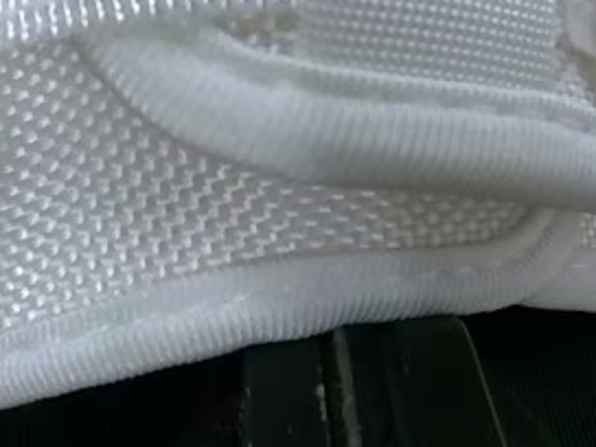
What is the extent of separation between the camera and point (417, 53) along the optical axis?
0.07 meters

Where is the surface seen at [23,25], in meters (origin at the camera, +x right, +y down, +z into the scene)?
(-0.022, -0.016, 0.068)

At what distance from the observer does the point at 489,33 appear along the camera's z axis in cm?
8.0

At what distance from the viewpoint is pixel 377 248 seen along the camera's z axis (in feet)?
0.25

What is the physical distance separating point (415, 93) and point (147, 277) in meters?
0.03

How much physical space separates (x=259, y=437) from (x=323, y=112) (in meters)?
0.03

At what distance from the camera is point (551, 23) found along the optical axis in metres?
0.09

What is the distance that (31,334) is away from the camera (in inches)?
3.10

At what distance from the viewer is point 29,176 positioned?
0.08 metres

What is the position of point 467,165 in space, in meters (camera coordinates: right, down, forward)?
(0.014, -0.005, 0.074)

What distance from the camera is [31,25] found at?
6.8 cm

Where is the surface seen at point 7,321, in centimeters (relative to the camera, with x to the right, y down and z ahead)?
(-2.8, 0.9, 8.0)

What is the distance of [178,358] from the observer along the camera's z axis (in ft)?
0.24

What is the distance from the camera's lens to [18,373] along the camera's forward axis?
79 millimetres

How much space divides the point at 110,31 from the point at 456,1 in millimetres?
31

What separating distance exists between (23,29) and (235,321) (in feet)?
0.10
